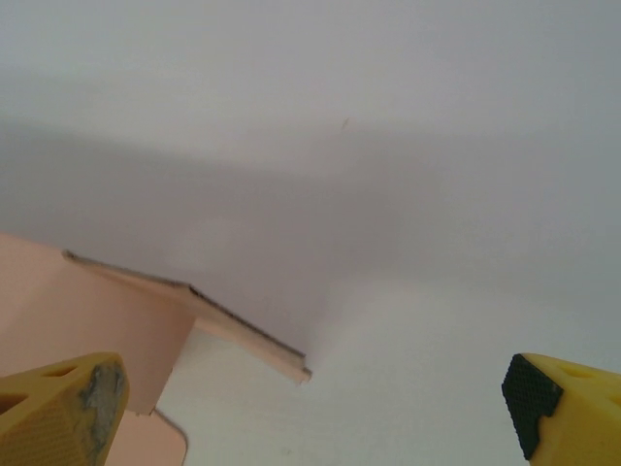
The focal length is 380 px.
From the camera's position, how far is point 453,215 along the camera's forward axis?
0.235 metres

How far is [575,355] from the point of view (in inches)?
8.36

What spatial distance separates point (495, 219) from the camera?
9.20 inches

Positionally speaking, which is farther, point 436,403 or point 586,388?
point 436,403

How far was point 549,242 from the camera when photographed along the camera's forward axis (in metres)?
0.230

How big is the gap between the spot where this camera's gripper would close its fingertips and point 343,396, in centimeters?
12.7

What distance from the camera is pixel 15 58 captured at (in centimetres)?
26.5

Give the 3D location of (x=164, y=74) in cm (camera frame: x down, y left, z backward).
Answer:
(-11.0, 10.3, -26.2)

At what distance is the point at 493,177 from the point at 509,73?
8.1cm

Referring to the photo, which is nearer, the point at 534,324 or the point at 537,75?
the point at 534,324

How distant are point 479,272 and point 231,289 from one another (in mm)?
148

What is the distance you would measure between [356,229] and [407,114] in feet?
0.290

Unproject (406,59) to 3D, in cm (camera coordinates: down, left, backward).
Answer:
(-12.1, -6.6, -26.5)

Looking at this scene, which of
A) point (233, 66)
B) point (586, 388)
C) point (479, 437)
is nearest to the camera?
point (586, 388)

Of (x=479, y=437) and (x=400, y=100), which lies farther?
(x=400, y=100)

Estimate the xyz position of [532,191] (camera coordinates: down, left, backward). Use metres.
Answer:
(-0.026, -0.139, -0.239)

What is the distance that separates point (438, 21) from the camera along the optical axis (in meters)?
0.273

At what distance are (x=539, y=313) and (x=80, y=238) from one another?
27.9cm

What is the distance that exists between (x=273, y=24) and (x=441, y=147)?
150 mm

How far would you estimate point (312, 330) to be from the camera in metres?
0.217

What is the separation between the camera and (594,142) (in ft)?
0.813

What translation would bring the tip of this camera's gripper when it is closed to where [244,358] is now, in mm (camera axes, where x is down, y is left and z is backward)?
(35, 40, -119)

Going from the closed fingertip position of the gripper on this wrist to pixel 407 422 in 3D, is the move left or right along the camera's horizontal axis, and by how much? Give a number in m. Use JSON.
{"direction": "right", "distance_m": 0.050}

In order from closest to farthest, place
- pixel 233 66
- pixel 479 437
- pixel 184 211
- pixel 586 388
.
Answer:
pixel 586 388
pixel 479 437
pixel 184 211
pixel 233 66

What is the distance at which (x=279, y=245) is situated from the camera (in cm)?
23.0

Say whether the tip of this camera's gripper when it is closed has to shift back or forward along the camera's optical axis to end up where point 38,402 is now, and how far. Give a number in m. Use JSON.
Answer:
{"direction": "back", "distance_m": 0.025}
